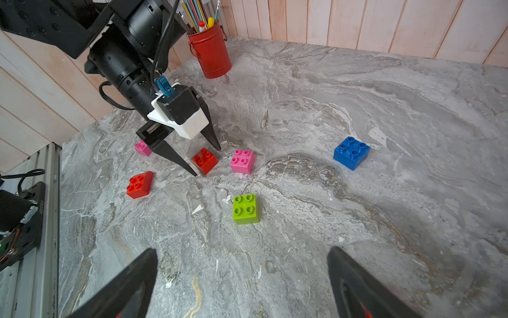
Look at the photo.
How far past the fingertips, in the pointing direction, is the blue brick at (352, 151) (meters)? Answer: 0.158 m
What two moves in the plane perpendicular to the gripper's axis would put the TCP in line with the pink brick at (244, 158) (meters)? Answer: 0.002 m to the left; 0.046 m down
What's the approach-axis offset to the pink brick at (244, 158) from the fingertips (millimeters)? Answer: 200 mm
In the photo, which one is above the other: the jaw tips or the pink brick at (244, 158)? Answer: the pink brick at (244, 158)
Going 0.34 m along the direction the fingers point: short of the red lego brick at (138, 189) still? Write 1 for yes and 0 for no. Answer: 0
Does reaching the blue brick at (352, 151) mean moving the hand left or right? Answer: right
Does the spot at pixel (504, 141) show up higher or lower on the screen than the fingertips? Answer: higher
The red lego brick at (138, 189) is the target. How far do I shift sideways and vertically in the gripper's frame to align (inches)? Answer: 7.6 in to the left; 4.1 in down
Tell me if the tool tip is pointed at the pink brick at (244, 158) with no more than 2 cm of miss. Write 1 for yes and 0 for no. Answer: 0
